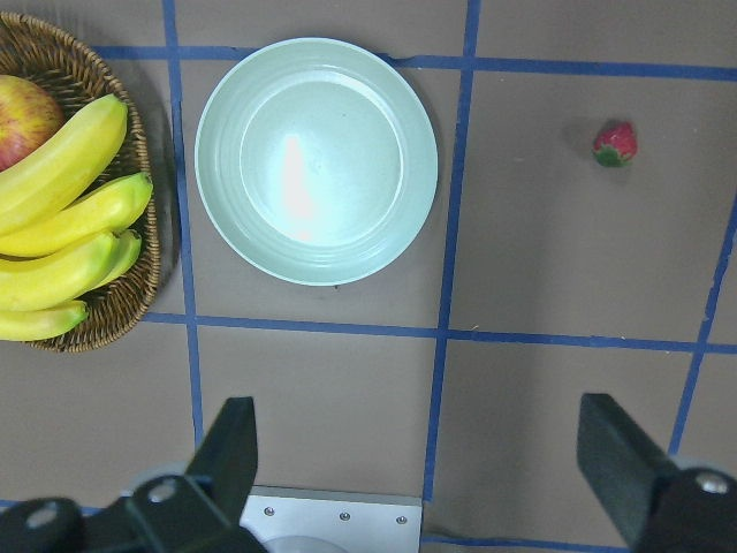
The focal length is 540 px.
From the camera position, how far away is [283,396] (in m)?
0.53

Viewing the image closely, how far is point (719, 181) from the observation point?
448 mm

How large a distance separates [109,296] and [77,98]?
0.561 feet

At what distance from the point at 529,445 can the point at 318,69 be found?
0.40 m

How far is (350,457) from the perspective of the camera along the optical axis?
554mm

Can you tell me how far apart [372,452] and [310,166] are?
0.29m

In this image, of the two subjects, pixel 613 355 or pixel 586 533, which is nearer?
pixel 613 355

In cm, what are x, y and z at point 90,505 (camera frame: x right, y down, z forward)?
(-31.5, 25.3, 58.9)

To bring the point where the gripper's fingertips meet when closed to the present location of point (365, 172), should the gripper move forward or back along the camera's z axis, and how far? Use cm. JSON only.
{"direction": "forward", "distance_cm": 29.1}

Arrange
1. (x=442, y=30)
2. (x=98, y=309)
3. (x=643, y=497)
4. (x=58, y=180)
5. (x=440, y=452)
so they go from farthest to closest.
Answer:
1. (x=440, y=452)
2. (x=98, y=309)
3. (x=442, y=30)
4. (x=58, y=180)
5. (x=643, y=497)

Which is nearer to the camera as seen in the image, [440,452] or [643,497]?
[643,497]

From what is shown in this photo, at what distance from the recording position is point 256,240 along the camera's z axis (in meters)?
0.47

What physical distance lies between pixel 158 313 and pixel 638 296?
0.44 m

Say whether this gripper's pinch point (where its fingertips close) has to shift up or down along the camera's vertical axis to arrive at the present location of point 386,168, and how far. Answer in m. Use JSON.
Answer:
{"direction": "up", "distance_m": 0.127}

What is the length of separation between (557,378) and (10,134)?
498 mm

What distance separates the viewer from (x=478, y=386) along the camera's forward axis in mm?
520

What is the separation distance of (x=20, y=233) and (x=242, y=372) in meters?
0.22

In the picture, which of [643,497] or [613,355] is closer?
[643,497]

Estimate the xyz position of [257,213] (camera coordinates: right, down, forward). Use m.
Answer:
(-0.103, -0.053, 0.463)

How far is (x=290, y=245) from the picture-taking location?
0.47 m

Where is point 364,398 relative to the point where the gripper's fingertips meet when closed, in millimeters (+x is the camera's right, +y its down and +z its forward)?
(-25, 82, 370)

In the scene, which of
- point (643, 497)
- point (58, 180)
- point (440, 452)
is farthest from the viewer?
point (440, 452)

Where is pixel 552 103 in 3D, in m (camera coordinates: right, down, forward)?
(0.141, -0.139, 0.434)

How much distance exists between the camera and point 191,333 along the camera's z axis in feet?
1.69

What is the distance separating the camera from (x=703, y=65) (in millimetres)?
420

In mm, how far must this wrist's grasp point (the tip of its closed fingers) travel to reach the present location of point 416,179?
307

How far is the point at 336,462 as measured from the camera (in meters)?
0.56
